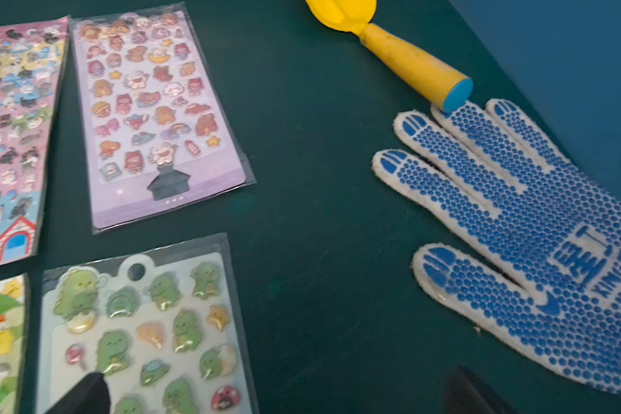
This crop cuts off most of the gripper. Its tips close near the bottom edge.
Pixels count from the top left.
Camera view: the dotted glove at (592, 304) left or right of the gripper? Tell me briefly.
I'm going with right.
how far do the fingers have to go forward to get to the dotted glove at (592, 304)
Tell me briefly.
Something like 0.092 m.
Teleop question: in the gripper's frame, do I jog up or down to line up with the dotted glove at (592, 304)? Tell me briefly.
Move the gripper down.
